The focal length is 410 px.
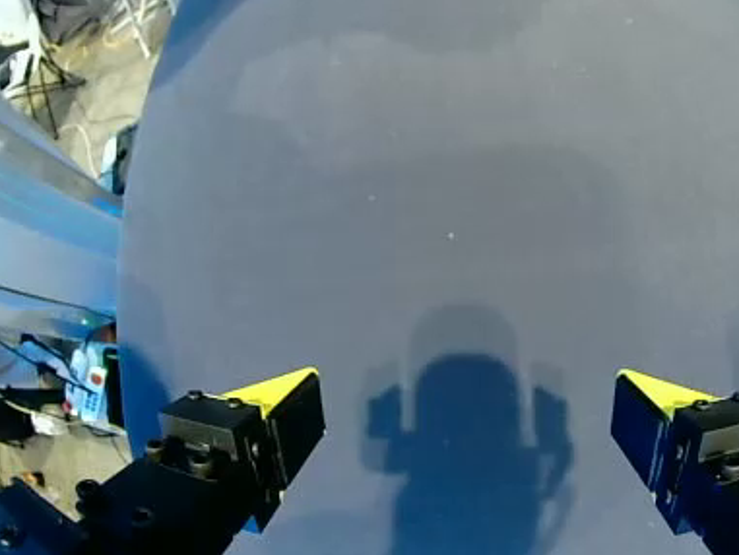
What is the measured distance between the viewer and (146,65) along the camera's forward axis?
1489 mm

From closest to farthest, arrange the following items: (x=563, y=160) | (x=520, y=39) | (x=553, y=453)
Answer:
(x=553, y=453) → (x=563, y=160) → (x=520, y=39)

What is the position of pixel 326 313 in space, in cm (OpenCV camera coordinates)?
(-3.0, 2.5, 28.1)

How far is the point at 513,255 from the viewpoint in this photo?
257 millimetres

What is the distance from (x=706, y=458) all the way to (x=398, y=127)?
285 millimetres

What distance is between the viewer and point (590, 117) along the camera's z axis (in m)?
0.257

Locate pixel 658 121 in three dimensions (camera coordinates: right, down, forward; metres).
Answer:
(0.222, -0.121, 0.243)

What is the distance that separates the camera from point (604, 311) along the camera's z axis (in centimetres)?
23.6

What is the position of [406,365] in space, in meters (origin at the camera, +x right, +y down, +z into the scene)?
(0.023, 0.058, 0.263)

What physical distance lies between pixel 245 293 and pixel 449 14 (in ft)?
0.947

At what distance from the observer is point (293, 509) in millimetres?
266

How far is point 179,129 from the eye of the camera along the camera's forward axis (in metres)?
0.347

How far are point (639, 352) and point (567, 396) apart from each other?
0.191 feet

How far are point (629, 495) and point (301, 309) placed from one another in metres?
0.265

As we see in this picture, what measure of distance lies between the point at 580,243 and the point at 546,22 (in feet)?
0.667

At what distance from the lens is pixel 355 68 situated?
0.311 m

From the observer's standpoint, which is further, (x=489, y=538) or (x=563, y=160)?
(x=563, y=160)

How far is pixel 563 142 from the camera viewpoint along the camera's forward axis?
260 mm

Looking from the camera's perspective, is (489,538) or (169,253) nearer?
(489,538)

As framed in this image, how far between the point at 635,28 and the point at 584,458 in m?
0.365

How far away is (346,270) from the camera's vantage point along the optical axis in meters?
0.282

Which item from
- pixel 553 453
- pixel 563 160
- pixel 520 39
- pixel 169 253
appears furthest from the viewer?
pixel 169 253

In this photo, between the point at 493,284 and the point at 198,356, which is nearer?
the point at 493,284
